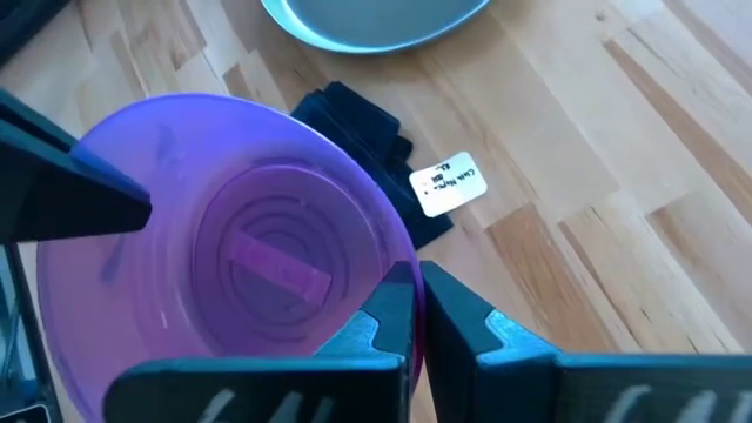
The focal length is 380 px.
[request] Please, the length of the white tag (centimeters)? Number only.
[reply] 5.0
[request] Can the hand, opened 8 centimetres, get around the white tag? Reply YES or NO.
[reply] YES
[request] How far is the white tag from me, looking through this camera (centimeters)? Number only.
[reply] 28.3
